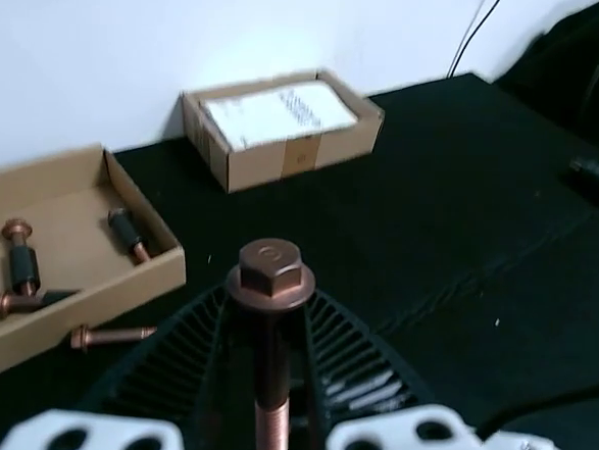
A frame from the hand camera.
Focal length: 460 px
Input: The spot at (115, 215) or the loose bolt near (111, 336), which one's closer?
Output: The loose bolt near (111, 336).
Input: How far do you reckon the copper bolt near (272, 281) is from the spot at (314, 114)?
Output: 0.382 m.
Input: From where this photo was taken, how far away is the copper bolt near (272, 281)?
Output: 0.113 m.
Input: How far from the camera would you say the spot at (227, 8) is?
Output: 0.418 m.
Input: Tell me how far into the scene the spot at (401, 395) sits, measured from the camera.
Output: 0.086 m.
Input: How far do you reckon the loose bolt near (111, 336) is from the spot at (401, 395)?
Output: 0.265 m.
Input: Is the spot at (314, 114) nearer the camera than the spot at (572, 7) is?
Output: Yes.
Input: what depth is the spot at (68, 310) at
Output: 0.291 m.
